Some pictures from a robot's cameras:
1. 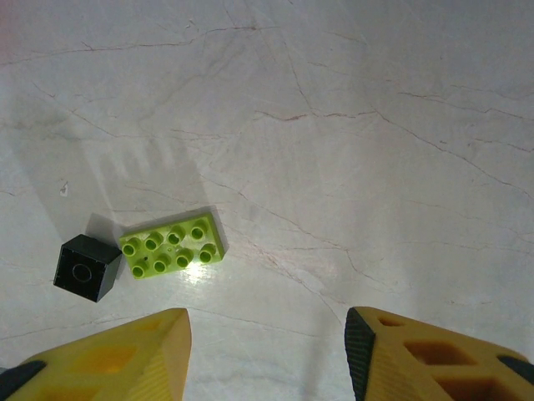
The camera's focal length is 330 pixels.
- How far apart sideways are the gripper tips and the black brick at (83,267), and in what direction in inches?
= left by 4.6
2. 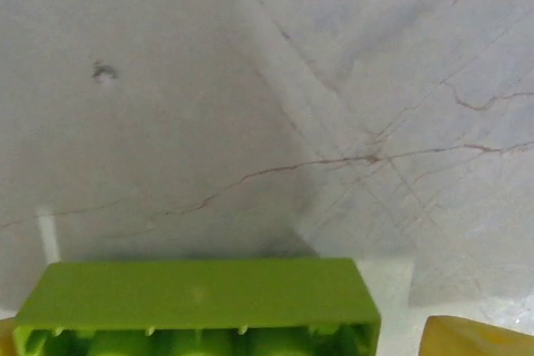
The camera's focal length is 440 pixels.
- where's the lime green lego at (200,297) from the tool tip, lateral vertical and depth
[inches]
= left by 0.2, then up by 0.6, then back by 0.2
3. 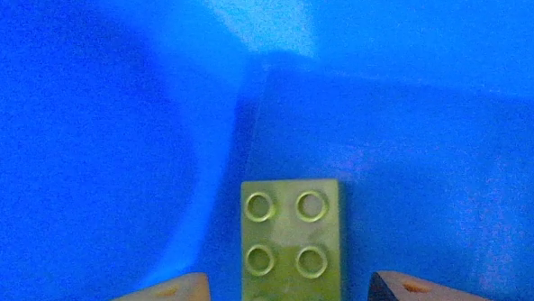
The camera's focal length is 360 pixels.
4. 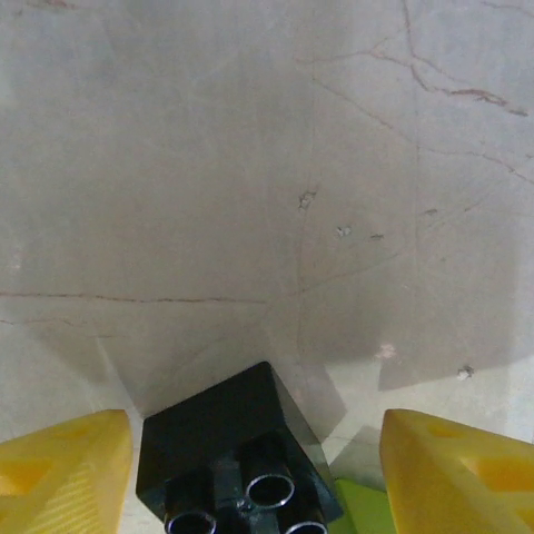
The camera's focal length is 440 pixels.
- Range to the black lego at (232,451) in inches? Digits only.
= 3.1
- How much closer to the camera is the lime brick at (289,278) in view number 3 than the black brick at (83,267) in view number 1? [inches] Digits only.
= 4.0
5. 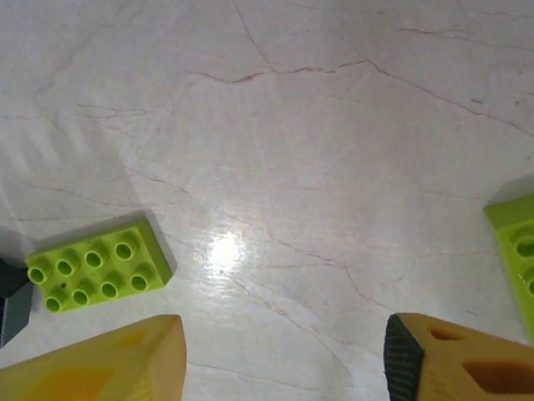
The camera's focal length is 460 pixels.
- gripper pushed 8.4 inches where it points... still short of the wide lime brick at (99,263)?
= No
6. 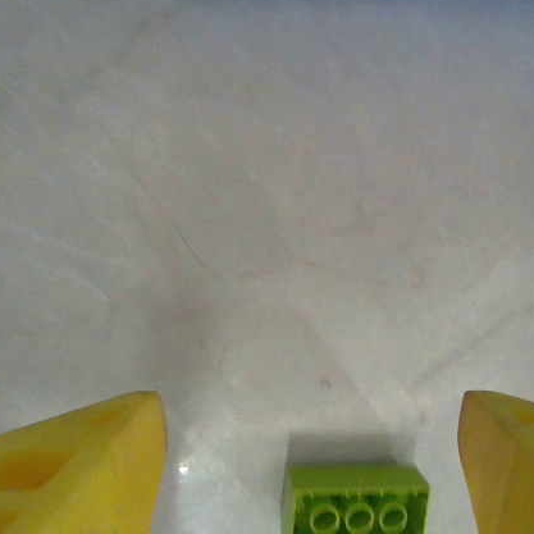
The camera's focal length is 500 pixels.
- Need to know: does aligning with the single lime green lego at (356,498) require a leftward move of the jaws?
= No
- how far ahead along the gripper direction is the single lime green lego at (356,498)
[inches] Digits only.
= 3.1
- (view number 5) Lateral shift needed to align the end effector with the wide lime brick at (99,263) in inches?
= left by 3.2
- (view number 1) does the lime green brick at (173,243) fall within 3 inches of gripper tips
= No
